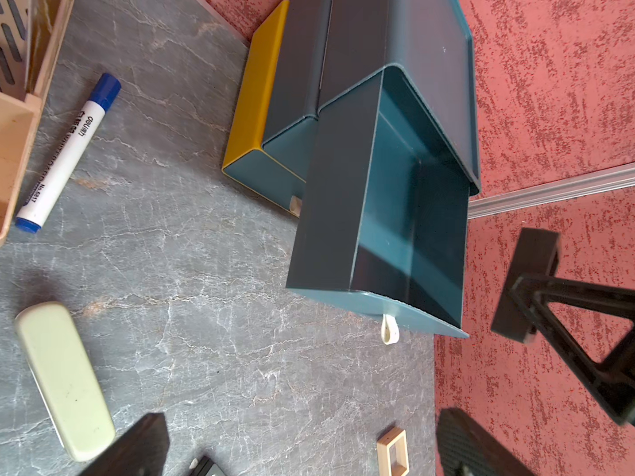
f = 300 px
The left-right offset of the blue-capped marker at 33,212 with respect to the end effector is 19.6 cm to the left.
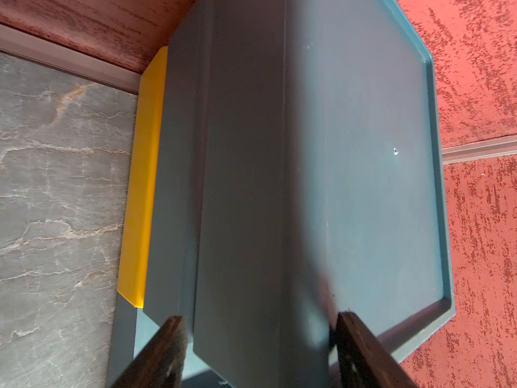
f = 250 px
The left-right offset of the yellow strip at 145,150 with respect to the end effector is 10.0 cm to the left.
